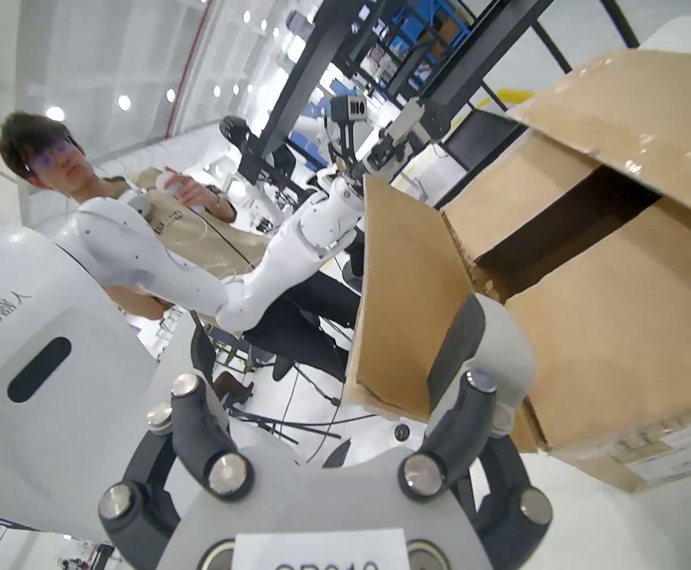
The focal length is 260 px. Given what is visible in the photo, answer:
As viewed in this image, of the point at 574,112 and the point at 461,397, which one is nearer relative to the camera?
the point at 461,397

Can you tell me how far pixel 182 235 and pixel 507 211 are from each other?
2.739ft

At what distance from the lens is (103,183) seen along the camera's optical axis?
0.775 m

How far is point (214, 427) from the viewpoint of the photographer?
0.066m

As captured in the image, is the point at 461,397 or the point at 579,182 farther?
the point at 579,182

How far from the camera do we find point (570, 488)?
224 mm

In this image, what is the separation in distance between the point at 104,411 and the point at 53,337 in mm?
96

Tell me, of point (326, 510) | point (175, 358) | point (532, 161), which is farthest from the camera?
point (532, 161)

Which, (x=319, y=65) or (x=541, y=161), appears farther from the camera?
(x=319, y=65)

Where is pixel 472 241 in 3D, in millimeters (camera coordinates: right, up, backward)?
(147, 44, -281)

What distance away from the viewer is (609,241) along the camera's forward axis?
0.558 ft

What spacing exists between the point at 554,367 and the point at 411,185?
6.340ft

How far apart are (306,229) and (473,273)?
309mm

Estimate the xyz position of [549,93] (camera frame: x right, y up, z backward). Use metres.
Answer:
(0.220, 0.195, -0.245)

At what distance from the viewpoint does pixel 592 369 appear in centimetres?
14.2

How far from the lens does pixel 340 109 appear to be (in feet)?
1.233

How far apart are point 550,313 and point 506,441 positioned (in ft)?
0.480

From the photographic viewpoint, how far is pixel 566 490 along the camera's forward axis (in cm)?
22.6

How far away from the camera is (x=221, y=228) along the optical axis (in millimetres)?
861

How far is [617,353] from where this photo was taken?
135mm

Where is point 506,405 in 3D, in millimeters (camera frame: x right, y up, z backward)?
(50, -36, -75)

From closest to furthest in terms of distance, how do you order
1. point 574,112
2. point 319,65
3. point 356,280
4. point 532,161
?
point 574,112 → point 532,161 → point 319,65 → point 356,280

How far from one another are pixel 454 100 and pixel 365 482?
74.3 cm
